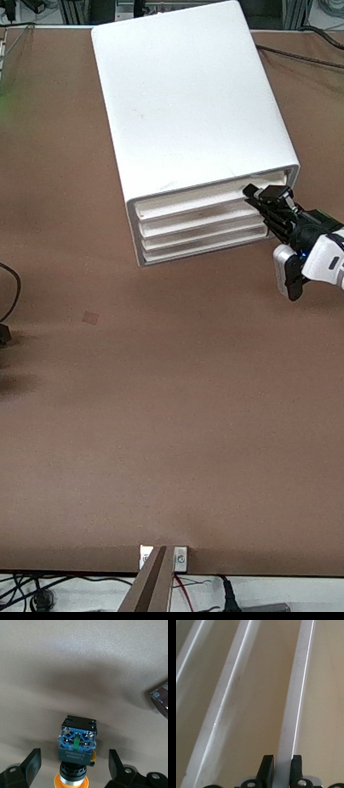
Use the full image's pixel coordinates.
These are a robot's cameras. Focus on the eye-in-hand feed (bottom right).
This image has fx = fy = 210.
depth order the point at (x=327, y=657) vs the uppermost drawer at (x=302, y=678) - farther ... point at (x=327, y=657)
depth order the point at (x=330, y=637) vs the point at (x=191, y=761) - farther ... point at (x=330, y=637)
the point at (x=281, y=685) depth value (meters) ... 0.230
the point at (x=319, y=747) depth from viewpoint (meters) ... 0.214
